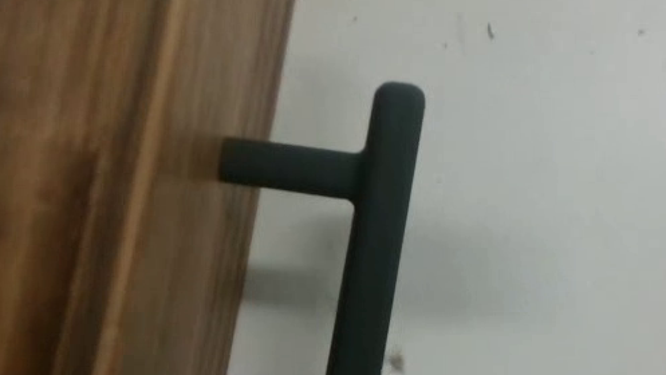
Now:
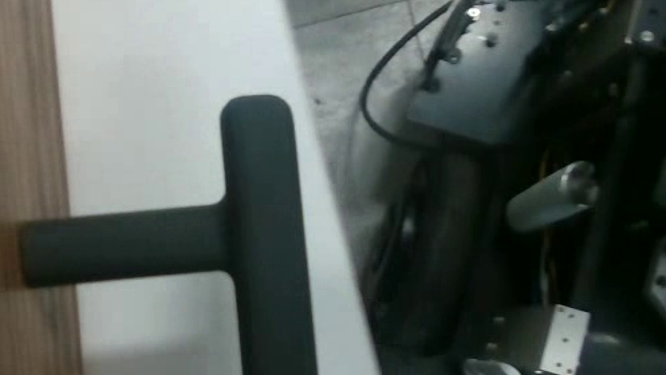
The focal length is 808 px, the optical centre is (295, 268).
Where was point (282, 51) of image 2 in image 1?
out of view
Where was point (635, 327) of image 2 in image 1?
out of view
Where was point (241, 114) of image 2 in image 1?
moved
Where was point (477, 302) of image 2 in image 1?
out of view
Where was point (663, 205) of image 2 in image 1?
out of view
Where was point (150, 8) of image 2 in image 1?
out of view
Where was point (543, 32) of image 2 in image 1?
out of view
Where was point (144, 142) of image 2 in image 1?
out of view
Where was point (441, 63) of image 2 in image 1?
out of view
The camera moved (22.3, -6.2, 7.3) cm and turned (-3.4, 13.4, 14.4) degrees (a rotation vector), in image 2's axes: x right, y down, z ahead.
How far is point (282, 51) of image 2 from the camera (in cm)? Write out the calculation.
Match in image 1: out of view, so can't triangulate
Estimated depth ~ 23.1 cm
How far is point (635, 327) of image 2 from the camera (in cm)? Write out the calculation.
Match in image 1: out of view, so can't triangulate
Estimated depth ~ 55.1 cm
